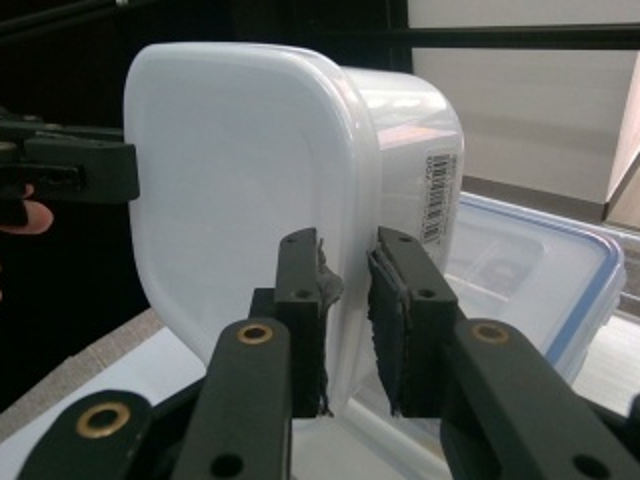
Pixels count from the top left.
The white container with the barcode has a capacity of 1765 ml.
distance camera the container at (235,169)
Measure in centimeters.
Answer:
About 15.2 centimetres.
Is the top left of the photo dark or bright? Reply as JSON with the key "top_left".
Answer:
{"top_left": "dark"}
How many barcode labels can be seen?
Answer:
One
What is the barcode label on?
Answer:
The barcode label is on the side of the white container.
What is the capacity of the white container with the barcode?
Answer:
The white container with the barcode has a capacity of 1765 ml.
